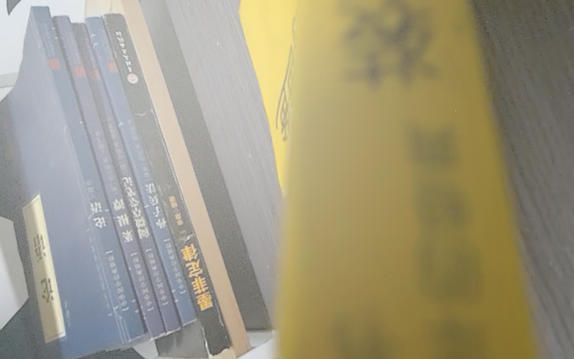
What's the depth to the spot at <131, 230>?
Approximately 26.9 centimetres
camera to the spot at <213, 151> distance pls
Approximately 33.2 centimetres
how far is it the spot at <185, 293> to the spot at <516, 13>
Approximately 22.3 centimetres
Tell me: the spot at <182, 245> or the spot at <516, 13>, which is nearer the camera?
The spot at <516, 13>
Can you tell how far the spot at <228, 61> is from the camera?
Approximately 27.6 centimetres
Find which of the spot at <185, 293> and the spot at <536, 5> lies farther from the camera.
The spot at <185, 293>
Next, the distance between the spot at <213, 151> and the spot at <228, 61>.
Approximately 7.5 centimetres
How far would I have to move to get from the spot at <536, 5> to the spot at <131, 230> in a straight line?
Approximately 22.9 centimetres
